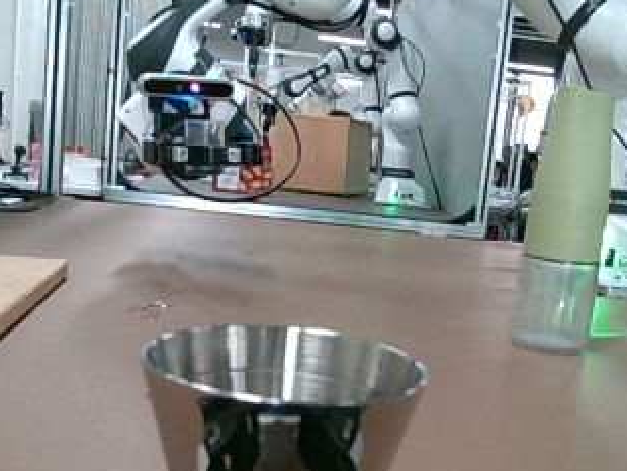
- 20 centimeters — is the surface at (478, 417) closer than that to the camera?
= No
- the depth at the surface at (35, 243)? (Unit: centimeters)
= 107.7
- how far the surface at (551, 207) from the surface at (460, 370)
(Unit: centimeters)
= 19.5
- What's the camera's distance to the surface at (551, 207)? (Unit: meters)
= 0.703
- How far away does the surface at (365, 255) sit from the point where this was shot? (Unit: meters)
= 1.315
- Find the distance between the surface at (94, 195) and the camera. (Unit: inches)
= 95.9
